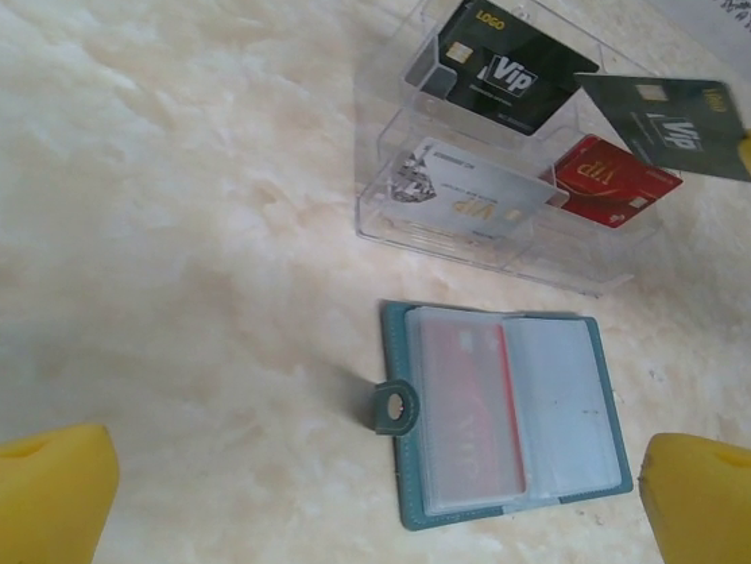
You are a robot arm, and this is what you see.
Input: Which word wrongly describes where the grey VIP card @ (445, 189) is relative to the red card @ (610, 184), right or left?
Output: Right.
Input: To blur out the red card @ (610, 184) for privacy, which half of the image should I blur, left or right?
Output: Right.
Input: Quick one, camera's view: which side of the black card @ (502, 69) is farther from the gripper, left or right?
Output: Right.
Input: Would the black card @ (502, 69) mostly fit inside a crop of the image's right half?
Output: Yes.
Input: If the photo were read like a map with north at the top, which of the black card @ (502, 69) or the grey VIP card @ (445, 189) would be further south?
Output: The grey VIP card.
